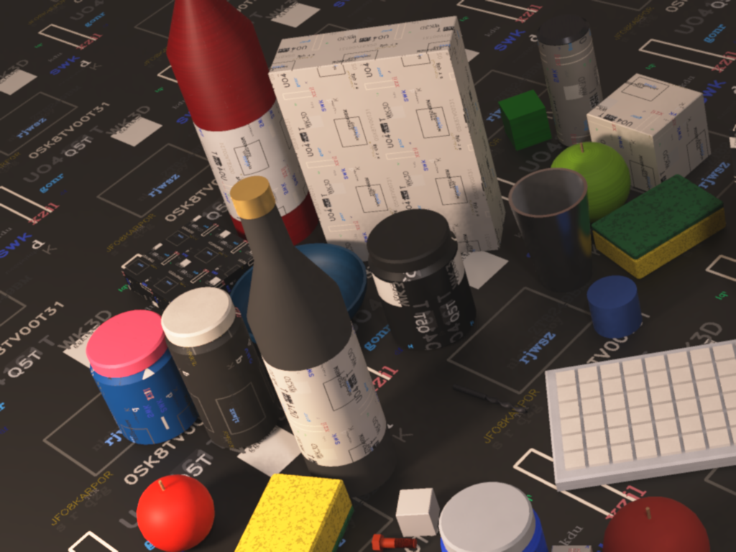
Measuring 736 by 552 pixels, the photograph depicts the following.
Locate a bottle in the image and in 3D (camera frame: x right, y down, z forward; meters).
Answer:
(312, 352), at (-0.043, 0.059, 1.136)

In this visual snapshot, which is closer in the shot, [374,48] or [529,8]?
[374,48]

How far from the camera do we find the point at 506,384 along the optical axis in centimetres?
129.3

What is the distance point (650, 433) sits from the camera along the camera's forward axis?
118.5cm

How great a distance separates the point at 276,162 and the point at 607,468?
0.490 meters

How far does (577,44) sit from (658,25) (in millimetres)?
261

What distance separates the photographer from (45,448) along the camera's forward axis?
1.385 meters

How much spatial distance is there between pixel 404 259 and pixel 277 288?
201 mm

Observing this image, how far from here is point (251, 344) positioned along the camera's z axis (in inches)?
50.31

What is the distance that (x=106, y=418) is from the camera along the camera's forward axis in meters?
1.396

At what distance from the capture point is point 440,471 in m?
1.235

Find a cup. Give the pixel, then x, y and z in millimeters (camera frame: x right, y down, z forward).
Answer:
(555,233), at (167, -38, 1312)

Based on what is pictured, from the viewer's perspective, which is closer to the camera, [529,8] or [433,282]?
[433,282]

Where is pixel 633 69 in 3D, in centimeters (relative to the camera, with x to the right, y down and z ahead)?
(29.1, -22.6, 161.8)

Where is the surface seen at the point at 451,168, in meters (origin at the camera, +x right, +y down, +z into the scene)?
(0.078, -0.101, 1.382)

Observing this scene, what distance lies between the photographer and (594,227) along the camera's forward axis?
1.381 m

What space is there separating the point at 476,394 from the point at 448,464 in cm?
7.8

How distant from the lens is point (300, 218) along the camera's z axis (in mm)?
1520
